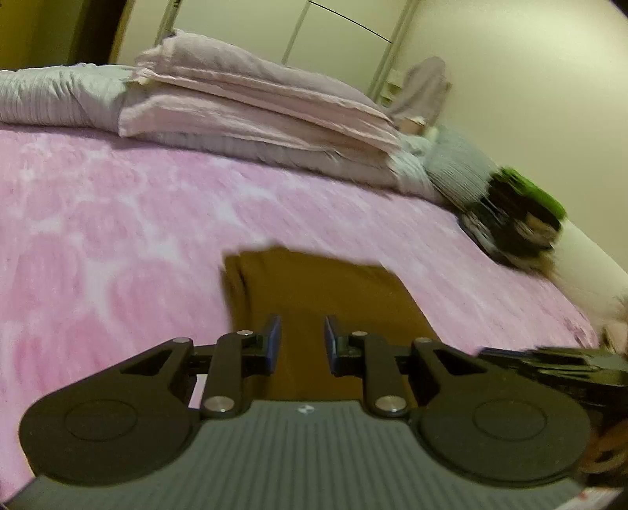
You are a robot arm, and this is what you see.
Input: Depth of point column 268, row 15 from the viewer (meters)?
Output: 1.570
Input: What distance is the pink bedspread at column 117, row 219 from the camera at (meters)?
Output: 0.330
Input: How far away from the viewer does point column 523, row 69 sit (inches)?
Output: 42.0
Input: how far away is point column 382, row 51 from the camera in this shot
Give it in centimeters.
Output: 198.7
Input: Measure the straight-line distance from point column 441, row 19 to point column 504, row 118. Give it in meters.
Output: 1.093
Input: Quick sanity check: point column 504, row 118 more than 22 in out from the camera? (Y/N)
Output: Y
